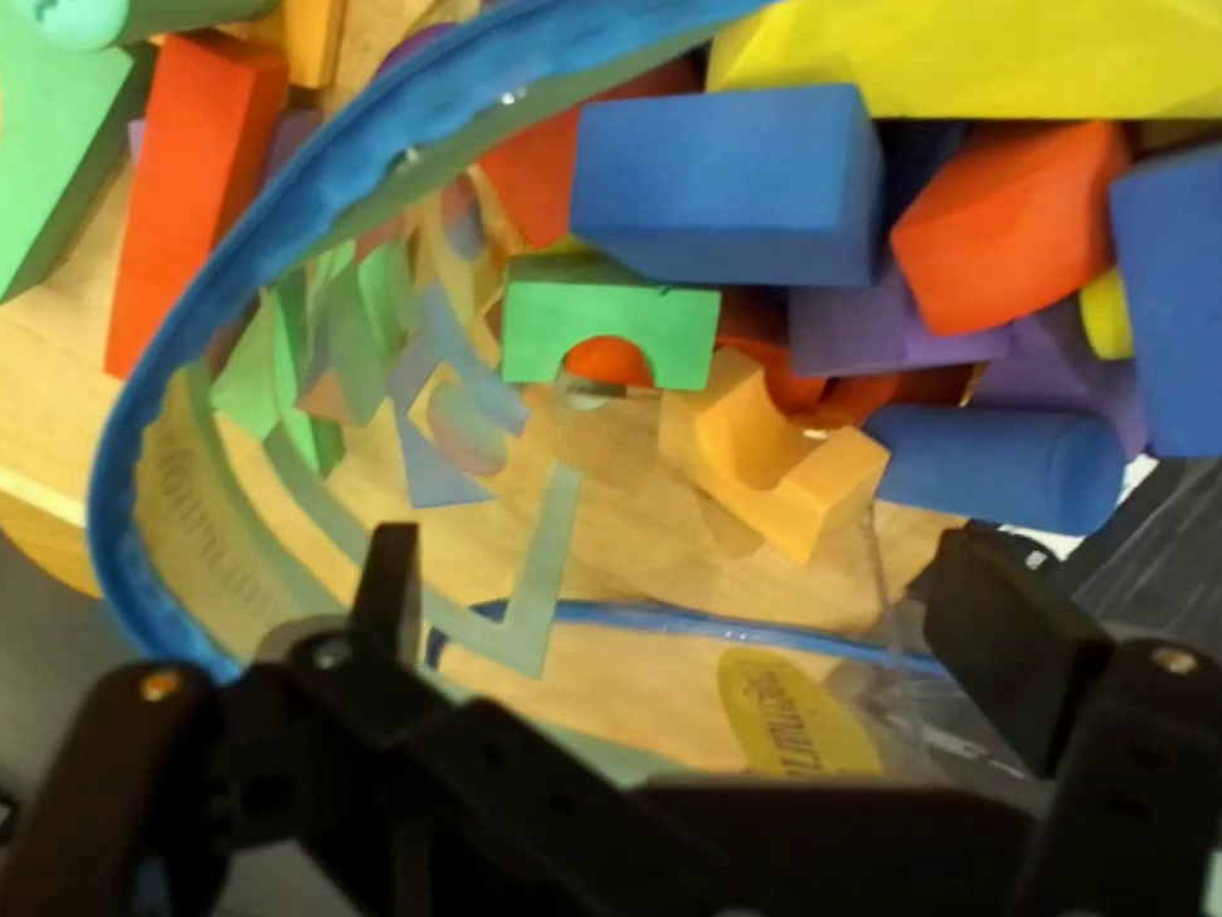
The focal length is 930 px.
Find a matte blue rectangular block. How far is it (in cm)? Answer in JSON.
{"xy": [726, 184], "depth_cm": 24.9}
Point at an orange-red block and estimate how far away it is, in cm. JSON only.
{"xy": [1015, 231], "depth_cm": 24.6}
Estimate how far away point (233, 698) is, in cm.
11.1
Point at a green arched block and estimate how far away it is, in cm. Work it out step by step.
Pixel: (614, 312)
Endpoints: (500, 314), (718, 324)
Apparent size = sqrt((718 - 500)^2 + (324 - 314)^2) = 218 px
Real size: about 8.0 cm
Depth = focal length * real size / apparent size = 930 * 8.0 / 218 = 34.1 cm
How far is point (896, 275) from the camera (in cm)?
28.8
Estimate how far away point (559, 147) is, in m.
0.31
